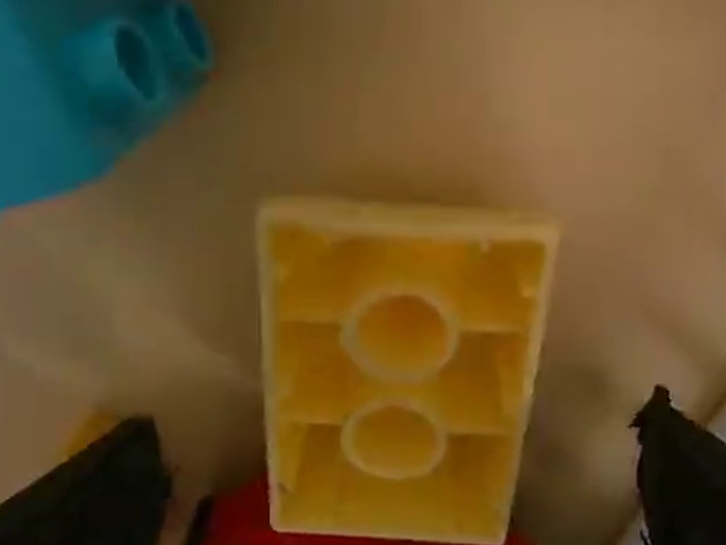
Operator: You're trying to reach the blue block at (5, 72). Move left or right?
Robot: left
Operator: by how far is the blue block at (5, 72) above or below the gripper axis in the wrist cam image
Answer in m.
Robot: up 0.058
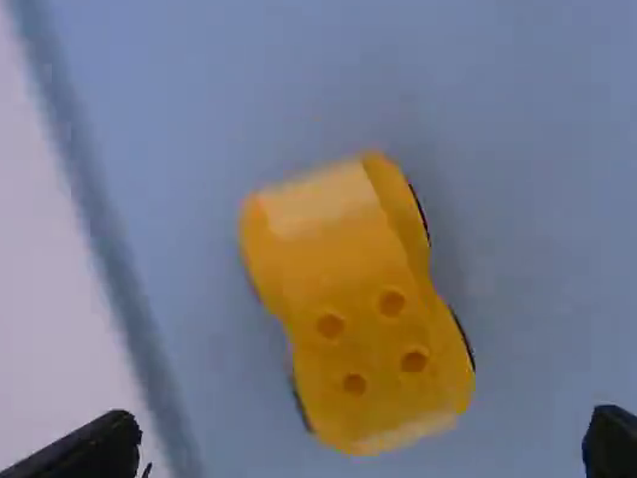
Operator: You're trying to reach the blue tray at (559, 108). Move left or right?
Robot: right
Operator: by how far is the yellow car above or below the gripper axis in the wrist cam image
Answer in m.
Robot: up 0.027
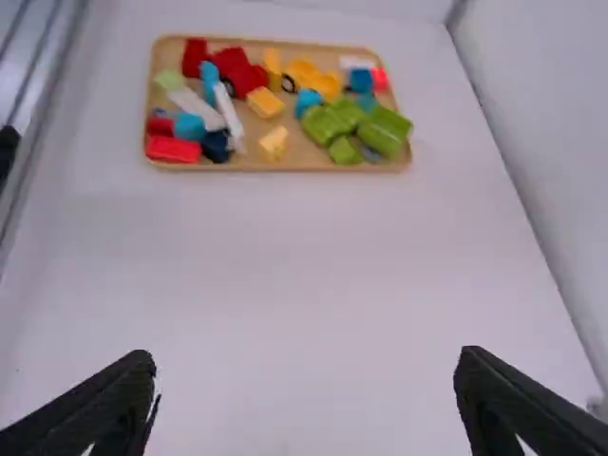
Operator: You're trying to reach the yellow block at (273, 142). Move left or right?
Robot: left
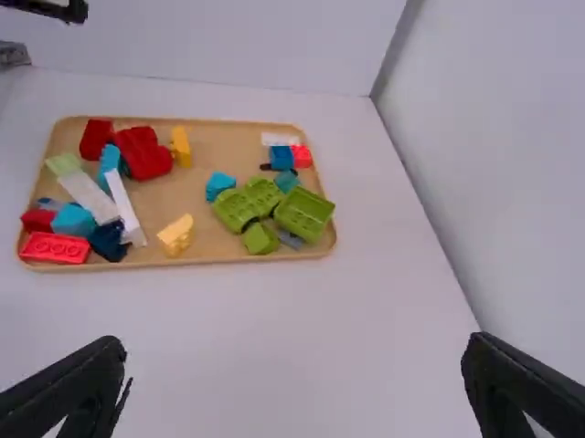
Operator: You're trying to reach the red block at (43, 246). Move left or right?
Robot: left
